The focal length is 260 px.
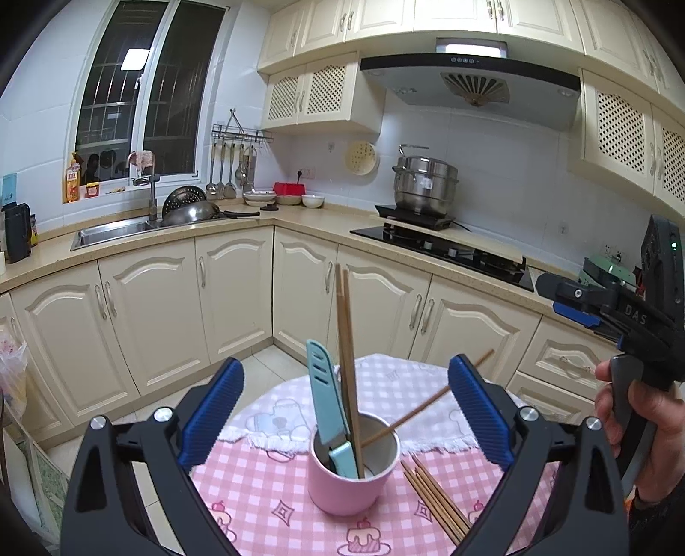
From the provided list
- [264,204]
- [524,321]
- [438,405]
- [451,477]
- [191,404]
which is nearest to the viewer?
[191,404]

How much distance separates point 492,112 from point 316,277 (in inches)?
49.19

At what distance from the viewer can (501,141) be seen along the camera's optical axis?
1.011m

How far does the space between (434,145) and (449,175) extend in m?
0.391

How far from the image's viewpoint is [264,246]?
1265 millimetres

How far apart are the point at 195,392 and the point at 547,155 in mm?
1486

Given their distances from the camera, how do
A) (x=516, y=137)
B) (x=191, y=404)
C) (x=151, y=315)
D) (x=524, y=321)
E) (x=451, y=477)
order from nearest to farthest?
1. (x=191, y=404)
2. (x=451, y=477)
3. (x=524, y=321)
4. (x=151, y=315)
5. (x=516, y=137)

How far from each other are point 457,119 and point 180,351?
1818 mm

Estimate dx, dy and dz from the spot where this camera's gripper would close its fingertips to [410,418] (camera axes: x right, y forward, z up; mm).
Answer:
(58, 76, -81)

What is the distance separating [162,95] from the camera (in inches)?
37.36

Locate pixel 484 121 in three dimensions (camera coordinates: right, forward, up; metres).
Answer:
(0.721, 1.028, 0.854)

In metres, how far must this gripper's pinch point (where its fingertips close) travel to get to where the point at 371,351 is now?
1.017

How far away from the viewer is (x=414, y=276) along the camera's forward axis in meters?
0.905

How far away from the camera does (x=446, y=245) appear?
3.054ft

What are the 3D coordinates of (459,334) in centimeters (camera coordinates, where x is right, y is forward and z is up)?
(39.8, 84.8, -16.6)

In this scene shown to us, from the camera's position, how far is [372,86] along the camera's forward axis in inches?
45.28

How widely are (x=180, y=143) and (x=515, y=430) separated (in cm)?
182.6

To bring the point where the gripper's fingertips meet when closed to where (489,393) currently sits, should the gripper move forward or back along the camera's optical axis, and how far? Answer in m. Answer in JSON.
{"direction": "back", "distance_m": 0.049}

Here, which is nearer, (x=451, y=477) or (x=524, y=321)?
(x=451, y=477)

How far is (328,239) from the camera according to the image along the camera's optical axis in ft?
3.571

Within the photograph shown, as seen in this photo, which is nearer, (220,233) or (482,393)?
(482,393)

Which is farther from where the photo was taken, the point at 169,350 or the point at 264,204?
the point at 264,204

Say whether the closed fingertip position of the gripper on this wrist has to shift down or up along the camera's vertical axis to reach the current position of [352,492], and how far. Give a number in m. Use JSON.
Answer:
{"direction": "down", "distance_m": 0.140}

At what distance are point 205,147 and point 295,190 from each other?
0.705 metres

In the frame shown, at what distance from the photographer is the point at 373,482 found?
6.68 inches

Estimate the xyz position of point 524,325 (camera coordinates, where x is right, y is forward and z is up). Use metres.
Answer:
(0.575, 0.698, -0.125)

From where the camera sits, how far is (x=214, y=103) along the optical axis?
118.8cm
